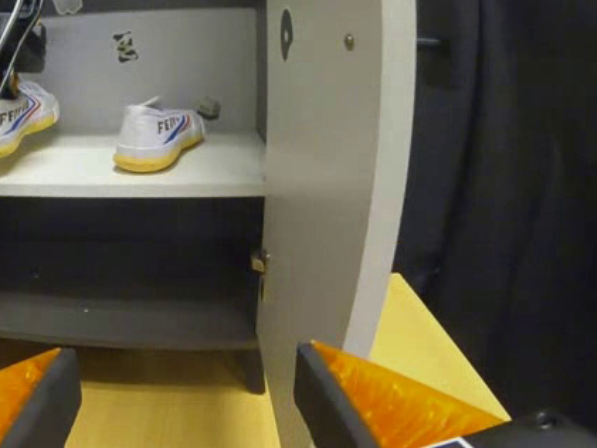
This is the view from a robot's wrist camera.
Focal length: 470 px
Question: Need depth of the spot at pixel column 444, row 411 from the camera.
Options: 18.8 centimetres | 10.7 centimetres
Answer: 10.7 centimetres

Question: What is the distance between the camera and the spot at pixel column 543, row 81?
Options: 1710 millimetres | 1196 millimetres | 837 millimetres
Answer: 837 millimetres

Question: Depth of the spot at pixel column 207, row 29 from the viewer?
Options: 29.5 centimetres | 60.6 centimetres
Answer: 60.6 centimetres

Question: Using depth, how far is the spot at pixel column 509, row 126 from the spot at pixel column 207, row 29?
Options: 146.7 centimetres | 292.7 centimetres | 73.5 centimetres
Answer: 73.5 centimetres

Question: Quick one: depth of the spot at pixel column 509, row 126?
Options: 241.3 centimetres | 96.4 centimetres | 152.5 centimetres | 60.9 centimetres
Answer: 96.4 centimetres

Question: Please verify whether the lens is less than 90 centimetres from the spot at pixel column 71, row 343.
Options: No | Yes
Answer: Yes

